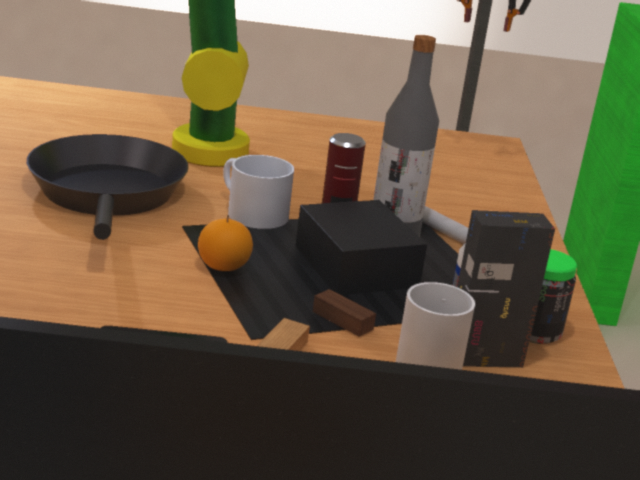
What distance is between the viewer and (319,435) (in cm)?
97.8

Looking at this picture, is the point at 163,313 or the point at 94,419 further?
the point at 163,313

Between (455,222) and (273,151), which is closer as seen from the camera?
(455,222)

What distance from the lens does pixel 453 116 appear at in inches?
184.88

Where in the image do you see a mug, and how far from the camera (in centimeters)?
(433,329), 111.0 centimeters

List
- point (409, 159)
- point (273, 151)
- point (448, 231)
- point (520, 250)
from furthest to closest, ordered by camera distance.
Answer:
point (273, 151) → point (448, 231) → point (409, 159) → point (520, 250)

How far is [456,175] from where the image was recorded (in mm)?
1802

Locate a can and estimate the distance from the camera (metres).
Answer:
(343,168), 1.497 metres

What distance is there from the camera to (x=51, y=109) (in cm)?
187.2

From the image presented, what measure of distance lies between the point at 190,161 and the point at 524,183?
0.579 meters

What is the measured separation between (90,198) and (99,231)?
0.178 meters

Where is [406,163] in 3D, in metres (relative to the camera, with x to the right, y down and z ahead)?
(0.121, -0.107, 1.448)

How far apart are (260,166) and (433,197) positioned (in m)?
0.311

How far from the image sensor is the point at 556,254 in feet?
4.248

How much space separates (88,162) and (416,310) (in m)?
0.741

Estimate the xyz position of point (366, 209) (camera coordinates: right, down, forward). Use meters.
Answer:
(0.065, -0.043, 1.450)

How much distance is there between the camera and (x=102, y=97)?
196.4 cm

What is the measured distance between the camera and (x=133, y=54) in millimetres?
5011

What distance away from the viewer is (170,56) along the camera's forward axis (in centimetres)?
505.1
